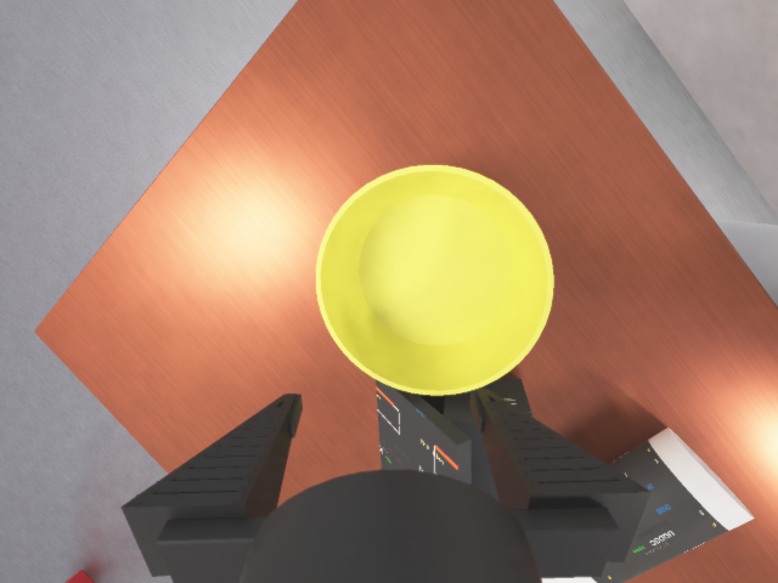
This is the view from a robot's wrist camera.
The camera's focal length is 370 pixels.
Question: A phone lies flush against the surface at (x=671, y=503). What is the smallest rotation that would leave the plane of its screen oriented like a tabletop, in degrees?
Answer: 34 deg

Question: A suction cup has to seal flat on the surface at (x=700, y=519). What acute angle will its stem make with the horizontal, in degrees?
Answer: 83 deg

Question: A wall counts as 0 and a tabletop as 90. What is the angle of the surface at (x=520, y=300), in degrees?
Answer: 22 deg

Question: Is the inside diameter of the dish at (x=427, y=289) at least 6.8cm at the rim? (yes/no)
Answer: yes

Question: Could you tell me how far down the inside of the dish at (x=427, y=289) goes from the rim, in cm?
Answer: 4.4cm

